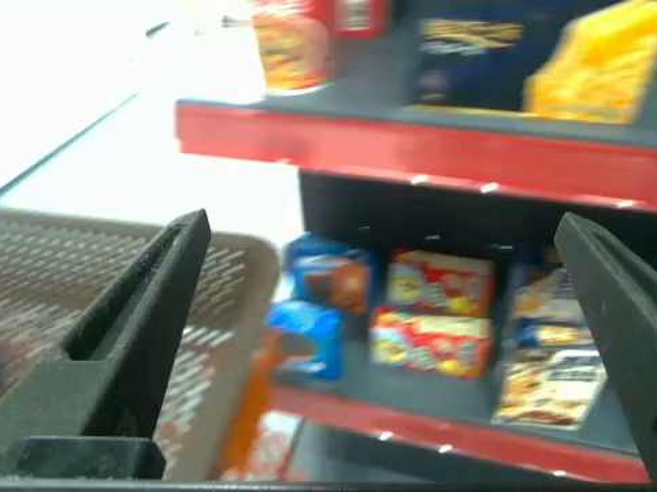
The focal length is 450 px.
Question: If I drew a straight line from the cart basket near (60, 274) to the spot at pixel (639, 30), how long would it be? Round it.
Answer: Approximately 44 cm.

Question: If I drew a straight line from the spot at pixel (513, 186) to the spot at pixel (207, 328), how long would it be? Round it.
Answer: Approximately 24 cm.

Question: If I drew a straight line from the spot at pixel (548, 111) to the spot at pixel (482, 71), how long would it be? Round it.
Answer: Approximately 6 cm.

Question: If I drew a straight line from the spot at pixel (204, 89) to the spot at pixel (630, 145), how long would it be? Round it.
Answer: Approximately 32 cm.

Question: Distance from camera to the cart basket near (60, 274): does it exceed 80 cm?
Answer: No.

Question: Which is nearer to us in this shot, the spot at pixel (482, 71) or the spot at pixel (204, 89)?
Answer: The spot at pixel (482, 71).

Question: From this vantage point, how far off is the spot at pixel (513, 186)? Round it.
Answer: Approximately 32 cm.

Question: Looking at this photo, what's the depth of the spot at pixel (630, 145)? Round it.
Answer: Approximately 29 cm.

